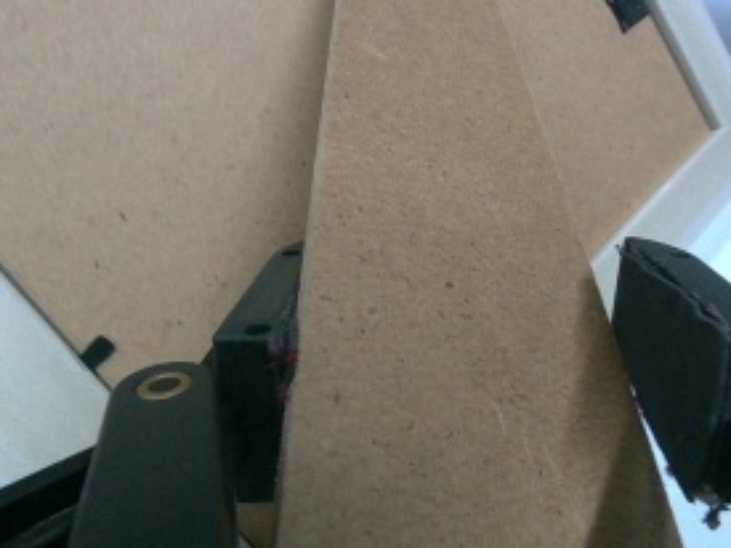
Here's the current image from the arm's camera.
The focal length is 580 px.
camera to the spot at (152, 99) distance pls
Use cm.
Depth: 15.4 cm.

farther from camera: the spot at (296, 86) than the spot at (450, 528)? Write 1 for yes and 0 for no.
1

Quick one: depth of the spot at (14, 94) (cm)?
Around 14.3 cm.

Does the spot at (655, 222) lie farther from the camera than the spot at (506, 57)? Write 1 for yes and 0 for no.
1

Quick one: depth of the spot at (445, 198) (cm)?
Looks like 10.1 cm.

What is the Euclidean distance between the spot at (296, 86) and the spot at (450, 528) (cm)?
About 13.0 cm.

What's the length of the vector from the spot at (445, 198) to the spot at (506, 57) (cm)?
I get 6.5 cm.

What's the spatial distance between the spot at (152, 99) and the spot at (655, 222) (cm)?
Approximately 17.4 cm.

